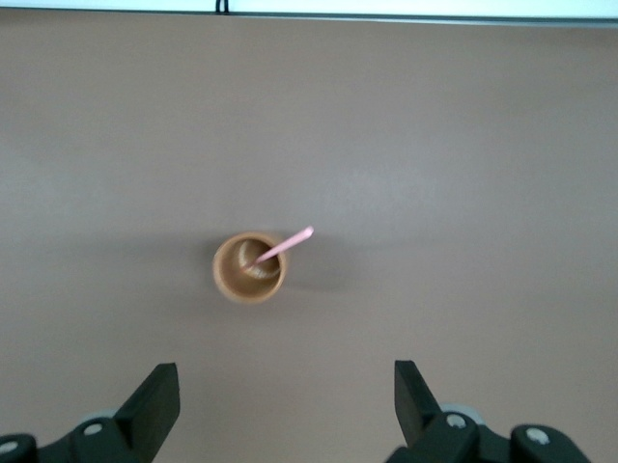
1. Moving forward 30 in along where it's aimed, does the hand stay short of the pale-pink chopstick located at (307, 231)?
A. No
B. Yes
A.
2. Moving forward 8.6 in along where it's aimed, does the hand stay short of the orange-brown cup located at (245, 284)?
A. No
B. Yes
B.
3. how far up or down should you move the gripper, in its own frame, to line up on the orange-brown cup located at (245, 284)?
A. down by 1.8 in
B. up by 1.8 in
A.
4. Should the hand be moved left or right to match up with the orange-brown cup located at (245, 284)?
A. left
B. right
A.
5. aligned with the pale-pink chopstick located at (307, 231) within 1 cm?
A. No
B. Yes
A.
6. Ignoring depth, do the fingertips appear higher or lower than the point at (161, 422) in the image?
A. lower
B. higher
B.
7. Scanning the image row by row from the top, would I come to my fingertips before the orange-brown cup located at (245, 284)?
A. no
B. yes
A.
